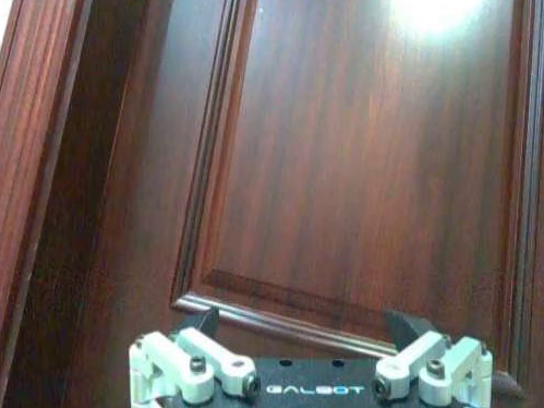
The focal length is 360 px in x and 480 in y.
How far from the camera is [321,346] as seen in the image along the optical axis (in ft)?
1.331

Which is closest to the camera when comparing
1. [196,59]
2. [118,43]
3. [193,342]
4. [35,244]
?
[193,342]

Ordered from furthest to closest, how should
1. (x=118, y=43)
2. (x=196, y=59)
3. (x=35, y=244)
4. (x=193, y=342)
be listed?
(x=196, y=59) > (x=118, y=43) > (x=35, y=244) > (x=193, y=342)

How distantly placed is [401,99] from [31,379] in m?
0.463

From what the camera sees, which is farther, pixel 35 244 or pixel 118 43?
pixel 118 43

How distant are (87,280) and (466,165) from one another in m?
0.453

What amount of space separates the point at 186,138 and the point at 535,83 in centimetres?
43.9

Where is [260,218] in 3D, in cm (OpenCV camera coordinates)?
(-1.5, 1.3, 43.3)

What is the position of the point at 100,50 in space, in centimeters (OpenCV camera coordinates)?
(-18.2, -12.2, 38.0)

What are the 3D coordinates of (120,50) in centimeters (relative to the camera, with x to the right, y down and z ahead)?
(-17.2, -13.0, 40.5)

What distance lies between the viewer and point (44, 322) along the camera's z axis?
353 mm

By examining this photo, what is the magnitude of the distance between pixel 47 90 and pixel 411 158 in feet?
1.315

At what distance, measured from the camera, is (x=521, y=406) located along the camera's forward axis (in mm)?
380

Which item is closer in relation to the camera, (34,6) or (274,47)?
(34,6)

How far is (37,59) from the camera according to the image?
36.1 cm

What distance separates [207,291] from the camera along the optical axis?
423 mm

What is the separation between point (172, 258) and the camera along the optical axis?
426 mm

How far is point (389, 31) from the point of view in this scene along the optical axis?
1.485 feet

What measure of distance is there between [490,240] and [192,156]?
1.202ft

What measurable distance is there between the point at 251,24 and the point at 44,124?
0.255m

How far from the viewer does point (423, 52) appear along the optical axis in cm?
44.5

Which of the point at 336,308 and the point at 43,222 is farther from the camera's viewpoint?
the point at 336,308

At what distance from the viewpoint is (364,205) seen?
426 millimetres
